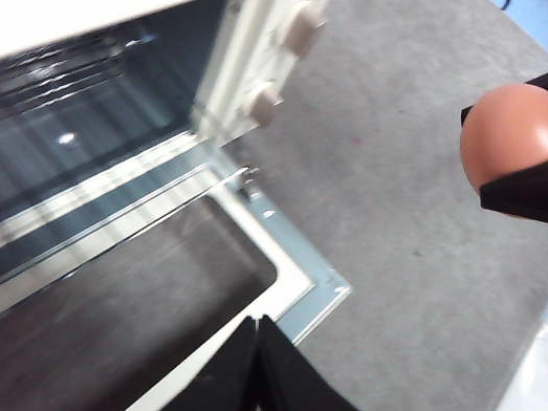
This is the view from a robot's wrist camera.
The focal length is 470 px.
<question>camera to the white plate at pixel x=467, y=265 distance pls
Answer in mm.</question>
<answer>white plate not found</answer>
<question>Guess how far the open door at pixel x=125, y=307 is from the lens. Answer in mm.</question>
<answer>337</answer>
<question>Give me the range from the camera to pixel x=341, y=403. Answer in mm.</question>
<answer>78</answer>
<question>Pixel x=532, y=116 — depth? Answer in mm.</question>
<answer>170</answer>
